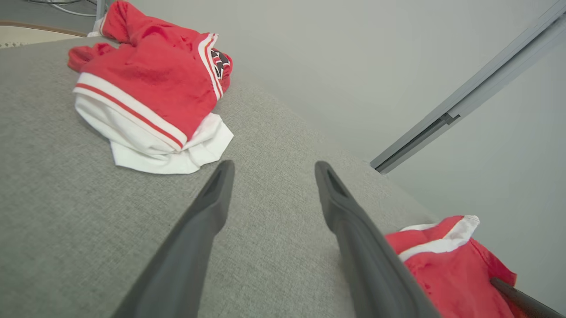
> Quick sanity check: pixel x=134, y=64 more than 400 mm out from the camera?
no
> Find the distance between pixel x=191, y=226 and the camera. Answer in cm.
6.9 cm from the camera.
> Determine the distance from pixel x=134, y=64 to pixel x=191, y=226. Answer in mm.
It's about 170 mm.
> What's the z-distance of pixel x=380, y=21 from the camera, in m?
Its depth is about 0.504 m.
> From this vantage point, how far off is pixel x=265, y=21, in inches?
Estimated at 22.8 in.
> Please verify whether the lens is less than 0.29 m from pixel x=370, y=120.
no
